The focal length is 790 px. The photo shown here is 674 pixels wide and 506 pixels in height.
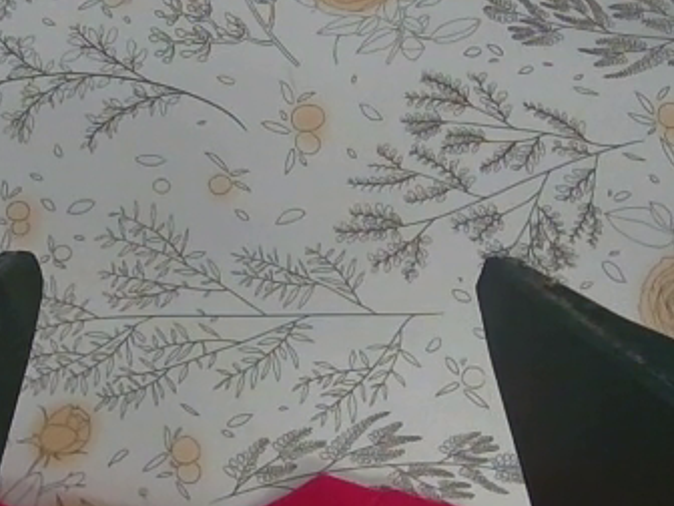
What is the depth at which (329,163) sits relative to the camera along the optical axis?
0.300 meters

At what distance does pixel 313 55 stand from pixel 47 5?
0.111m

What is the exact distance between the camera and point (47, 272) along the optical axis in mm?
291

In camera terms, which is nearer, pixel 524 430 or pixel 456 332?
pixel 524 430

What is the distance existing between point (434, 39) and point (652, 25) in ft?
0.281

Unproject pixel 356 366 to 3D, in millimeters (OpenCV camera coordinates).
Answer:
(6, 40, 292)

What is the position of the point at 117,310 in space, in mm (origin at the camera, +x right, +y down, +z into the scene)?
(-82, 21, 290)

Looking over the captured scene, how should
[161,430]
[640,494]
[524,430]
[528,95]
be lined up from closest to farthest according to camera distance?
[640,494]
[524,430]
[161,430]
[528,95]

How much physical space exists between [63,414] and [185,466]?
0.049m

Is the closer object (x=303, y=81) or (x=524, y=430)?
(x=524, y=430)

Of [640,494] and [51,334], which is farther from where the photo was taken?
[51,334]

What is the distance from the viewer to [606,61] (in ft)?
1.016

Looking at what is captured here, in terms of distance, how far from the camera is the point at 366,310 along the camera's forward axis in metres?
0.294

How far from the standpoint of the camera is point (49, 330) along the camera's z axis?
28.8 cm

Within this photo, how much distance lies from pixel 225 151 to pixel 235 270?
0.150ft

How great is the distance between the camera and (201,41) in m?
0.304

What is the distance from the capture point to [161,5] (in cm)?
30.5

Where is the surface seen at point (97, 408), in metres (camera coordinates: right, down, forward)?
(-0.087, 0.056, 0.286)

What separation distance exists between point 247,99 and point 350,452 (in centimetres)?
13.6

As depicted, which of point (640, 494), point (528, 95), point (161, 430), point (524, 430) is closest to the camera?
point (640, 494)

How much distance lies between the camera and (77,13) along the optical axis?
0.303 metres

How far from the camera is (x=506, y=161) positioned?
30.3 centimetres

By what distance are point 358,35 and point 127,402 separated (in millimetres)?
165
